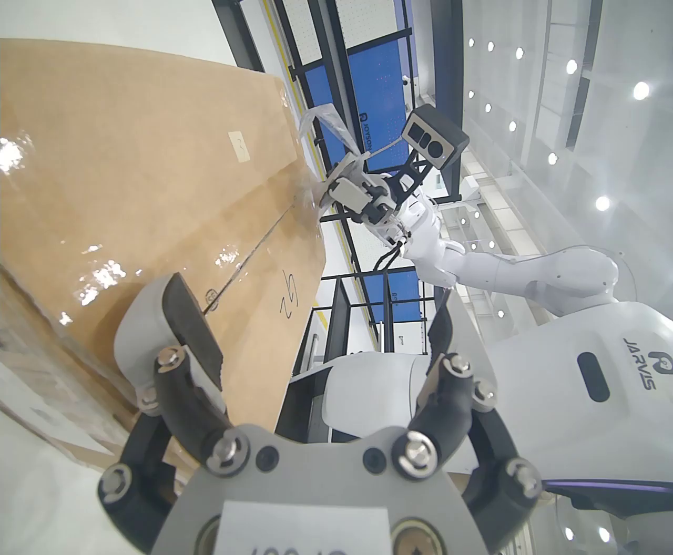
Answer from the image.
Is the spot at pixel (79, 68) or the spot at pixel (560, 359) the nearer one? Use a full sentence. In the comparison between the spot at pixel (79, 68) and the spot at pixel (560, 359), the closer to the camera is the spot at pixel (79, 68).
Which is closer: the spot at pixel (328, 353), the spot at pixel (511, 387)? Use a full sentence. Of the spot at pixel (328, 353) and the spot at pixel (511, 387), the one in front from the camera's view is the spot at pixel (511, 387).
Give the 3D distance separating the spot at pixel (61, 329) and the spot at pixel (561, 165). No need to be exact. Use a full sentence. The distance separating the spot at pixel (61, 329) and the spot at pixel (561, 165) is roughly 559 centimeters.
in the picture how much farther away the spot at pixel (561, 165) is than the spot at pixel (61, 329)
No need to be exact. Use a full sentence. The distance from the camera to the spot at pixel (561, 165) exceeds that to the spot at pixel (61, 329) by 362 centimeters.
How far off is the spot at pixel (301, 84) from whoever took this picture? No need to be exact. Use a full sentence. Judging by eye, the spot at pixel (301, 84) is 254 centimeters from the camera.
